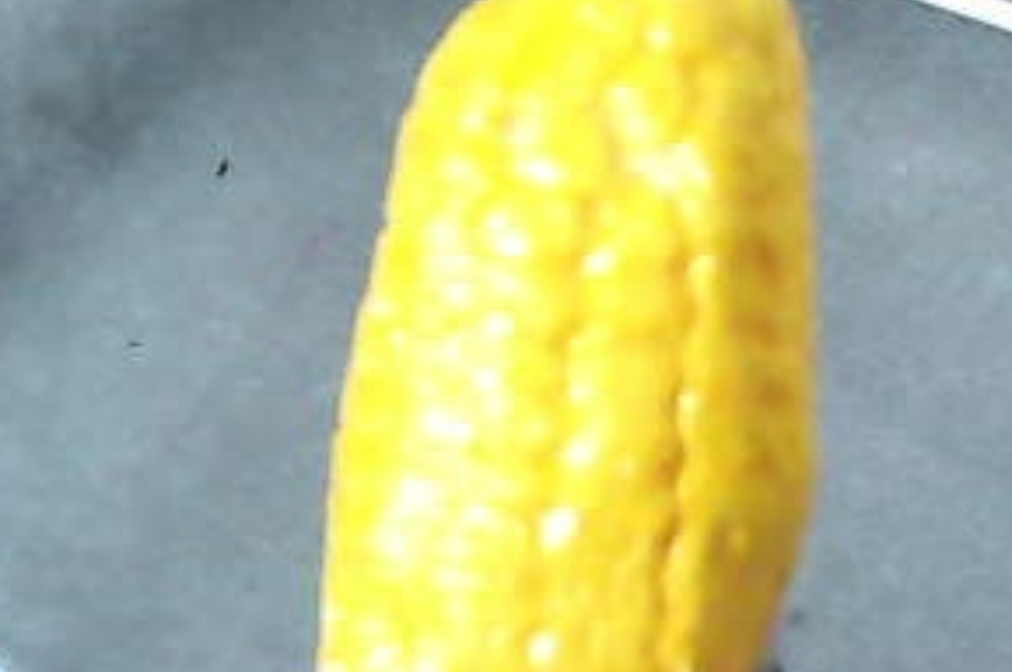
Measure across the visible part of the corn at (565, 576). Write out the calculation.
Physical size: about 3.3 cm
Edges: (327, 560), (781, 592)
Size in pixels = sqrt((781 - 327)^2 + (592 - 560)^2) = 455 px
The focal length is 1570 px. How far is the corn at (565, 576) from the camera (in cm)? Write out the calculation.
Depth = focal length * physical size / size in pixels = 1570 * 3.3 / 455 = 11.4 cm
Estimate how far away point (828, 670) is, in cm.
36.4
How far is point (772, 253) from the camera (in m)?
0.11
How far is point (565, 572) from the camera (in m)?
0.11
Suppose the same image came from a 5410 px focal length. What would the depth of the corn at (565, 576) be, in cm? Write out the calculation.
Depth = focal length * physical size / size in pixels = 5410 * 3.3 / 455 = 39.2 cm
